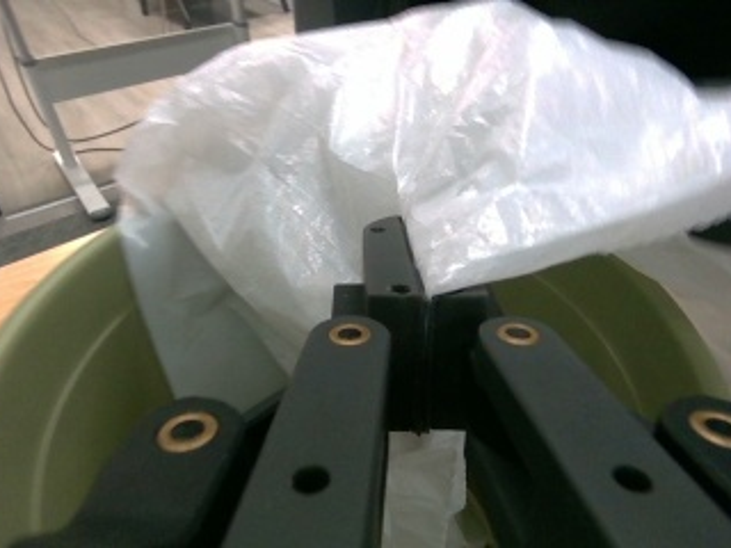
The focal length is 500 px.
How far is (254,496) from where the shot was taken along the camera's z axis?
2.01 inches

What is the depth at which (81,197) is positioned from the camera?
5.310 ft

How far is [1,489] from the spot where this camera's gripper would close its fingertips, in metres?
0.120

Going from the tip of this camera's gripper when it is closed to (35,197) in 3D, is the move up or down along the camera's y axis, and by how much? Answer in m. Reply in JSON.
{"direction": "up", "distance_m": 0.250}

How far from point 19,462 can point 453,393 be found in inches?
5.03

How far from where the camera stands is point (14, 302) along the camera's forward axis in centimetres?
44.0

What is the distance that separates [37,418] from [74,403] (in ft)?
0.056

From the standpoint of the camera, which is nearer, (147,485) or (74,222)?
(147,485)

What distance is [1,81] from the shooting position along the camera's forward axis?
94.44 inches

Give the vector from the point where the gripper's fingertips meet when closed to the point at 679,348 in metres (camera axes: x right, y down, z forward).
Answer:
(0.094, 0.028, 0.048)

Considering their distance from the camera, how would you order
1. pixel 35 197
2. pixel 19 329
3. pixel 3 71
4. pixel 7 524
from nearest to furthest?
pixel 7 524 < pixel 19 329 < pixel 35 197 < pixel 3 71

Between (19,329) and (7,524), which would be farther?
(19,329)

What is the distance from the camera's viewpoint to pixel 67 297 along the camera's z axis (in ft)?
0.560

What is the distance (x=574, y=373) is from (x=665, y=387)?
11.8cm

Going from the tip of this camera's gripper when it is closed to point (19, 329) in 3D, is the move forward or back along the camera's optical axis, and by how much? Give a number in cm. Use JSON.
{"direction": "forward", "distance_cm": 4.6}

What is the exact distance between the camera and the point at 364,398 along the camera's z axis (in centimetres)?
6.3

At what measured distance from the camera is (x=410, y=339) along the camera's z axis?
8.6cm

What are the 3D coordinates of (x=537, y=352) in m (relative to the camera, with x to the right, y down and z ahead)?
(0.025, 0.011, 0.071)

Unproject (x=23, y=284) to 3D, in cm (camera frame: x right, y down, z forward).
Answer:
(-31.3, 0.9, 45.9)

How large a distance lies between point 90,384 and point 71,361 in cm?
1.2

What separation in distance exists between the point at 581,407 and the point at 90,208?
1768 millimetres

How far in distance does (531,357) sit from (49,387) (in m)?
0.156

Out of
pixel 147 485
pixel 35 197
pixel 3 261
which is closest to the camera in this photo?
pixel 147 485

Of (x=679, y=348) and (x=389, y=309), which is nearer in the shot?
(x=389, y=309)

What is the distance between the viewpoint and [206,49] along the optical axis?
1.877 meters

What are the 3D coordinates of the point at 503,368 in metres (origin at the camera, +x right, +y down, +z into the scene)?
(0.019, 0.013, 0.068)

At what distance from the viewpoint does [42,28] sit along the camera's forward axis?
9.895 feet
